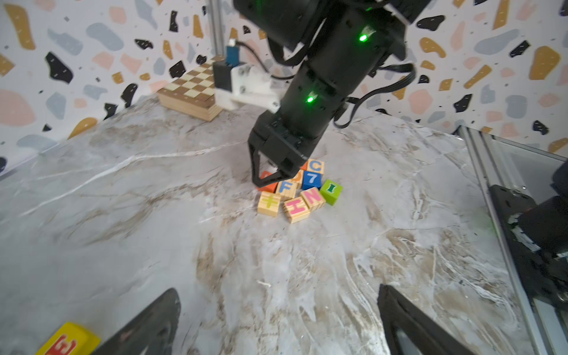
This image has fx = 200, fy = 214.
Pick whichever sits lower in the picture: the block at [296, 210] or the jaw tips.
The jaw tips

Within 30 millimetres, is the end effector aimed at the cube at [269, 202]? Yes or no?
No

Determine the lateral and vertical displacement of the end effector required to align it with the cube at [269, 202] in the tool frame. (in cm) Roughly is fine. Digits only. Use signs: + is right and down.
-2, 7

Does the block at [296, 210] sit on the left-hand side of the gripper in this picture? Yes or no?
No

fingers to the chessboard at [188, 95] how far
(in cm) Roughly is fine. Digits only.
44

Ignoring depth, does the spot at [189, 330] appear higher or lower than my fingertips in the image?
Lower

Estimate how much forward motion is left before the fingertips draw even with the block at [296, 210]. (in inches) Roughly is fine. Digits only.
7

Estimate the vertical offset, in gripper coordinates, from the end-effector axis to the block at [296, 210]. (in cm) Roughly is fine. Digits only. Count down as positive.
7

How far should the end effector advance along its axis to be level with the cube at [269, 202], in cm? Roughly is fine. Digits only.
19

